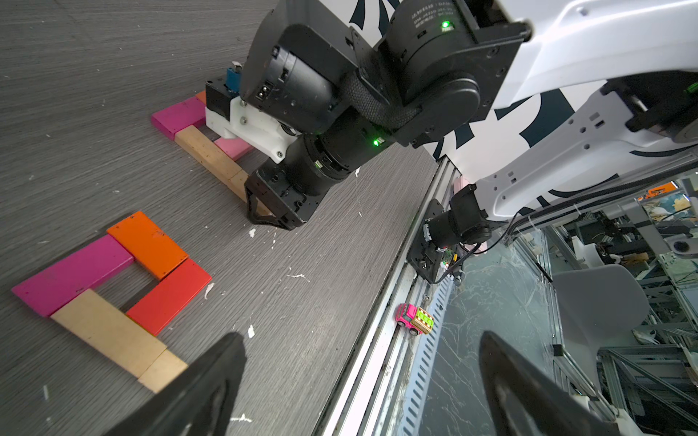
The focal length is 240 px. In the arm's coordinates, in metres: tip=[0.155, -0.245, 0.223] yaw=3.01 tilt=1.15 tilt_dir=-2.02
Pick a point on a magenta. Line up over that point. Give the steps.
Magenta: pixel (72, 275)
Spot straight below the gripper: (234, 367)
Offset right in the picture ≈ -0.139 m
Offset up in the picture ≈ 0.056 m
Picture right, in the arm's axes = (cos(yaw), sin(yaw)) = (cos(3.01), sin(3.01)) = (-0.991, 0.131)
Picture up, in the arm's axes = (-sin(yaw), cos(yaw)) = (-0.131, -0.991)
Move = offset right × picture right + offset up × picture up = -0.139 × (-0.991, 0.131) + 0.056 × (-0.131, -0.991) = (0.130, -0.074) m
New position = tip + move = (0.155, -0.245) + (0.130, -0.074) = (0.285, -0.319) m
Length of the move = √(0.130² + (-0.074)²) = 0.150 m
Lined up before the move (within 0.02 m)? 0.150 ≥ 0.02, so no
